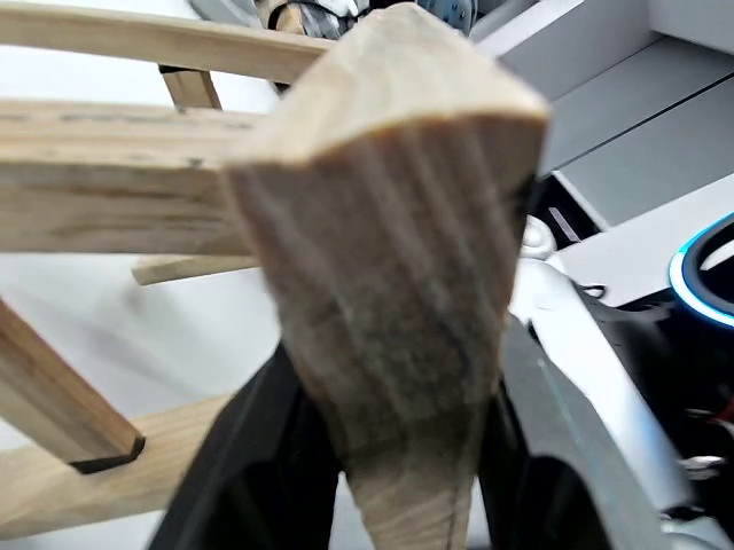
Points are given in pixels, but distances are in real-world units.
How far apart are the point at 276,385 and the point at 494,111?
0.053 m

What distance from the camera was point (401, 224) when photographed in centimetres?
4.8

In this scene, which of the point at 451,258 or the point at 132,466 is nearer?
the point at 451,258

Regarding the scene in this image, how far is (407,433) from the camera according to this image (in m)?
0.063

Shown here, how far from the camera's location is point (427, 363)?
57 millimetres

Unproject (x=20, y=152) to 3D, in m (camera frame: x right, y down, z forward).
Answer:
(-0.052, -0.020, 0.049)

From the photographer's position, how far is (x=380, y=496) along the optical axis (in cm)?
7.2

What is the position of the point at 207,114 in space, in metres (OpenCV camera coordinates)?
(-0.032, -0.033, 0.063)

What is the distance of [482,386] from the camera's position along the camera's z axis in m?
0.059

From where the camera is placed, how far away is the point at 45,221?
5.4cm

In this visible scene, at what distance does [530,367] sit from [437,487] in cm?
3.1

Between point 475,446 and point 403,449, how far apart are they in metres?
0.013

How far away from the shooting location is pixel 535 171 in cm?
4.6

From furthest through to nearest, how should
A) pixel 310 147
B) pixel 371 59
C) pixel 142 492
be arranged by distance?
1. pixel 142 492
2. pixel 371 59
3. pixel 310 147

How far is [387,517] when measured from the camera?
0.250 ft

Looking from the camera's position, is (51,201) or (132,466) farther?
(132,466)

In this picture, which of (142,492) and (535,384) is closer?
(535,384)

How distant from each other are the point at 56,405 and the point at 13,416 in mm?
13

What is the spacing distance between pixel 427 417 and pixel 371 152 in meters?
0.044

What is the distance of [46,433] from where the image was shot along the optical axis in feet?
0.312

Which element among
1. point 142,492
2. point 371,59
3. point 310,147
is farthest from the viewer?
point 142,492

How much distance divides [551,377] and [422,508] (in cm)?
4.0

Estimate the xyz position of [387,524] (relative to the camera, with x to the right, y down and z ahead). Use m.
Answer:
(0.001, 0.052, 0.078)
